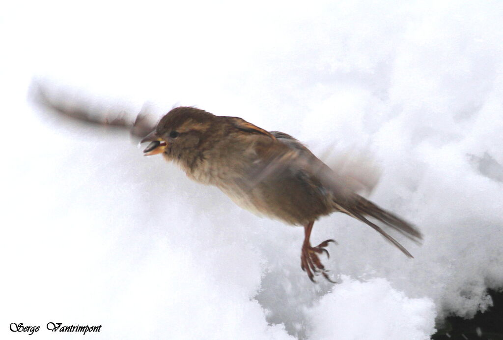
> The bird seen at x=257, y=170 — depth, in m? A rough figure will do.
~0.34 m
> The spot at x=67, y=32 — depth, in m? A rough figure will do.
~0.48 m
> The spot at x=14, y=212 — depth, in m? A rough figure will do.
~0.38 m
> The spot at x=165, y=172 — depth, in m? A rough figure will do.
~0.40 m
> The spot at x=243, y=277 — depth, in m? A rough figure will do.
~0.37 m
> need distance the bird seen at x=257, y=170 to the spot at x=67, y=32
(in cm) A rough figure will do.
~21 cm
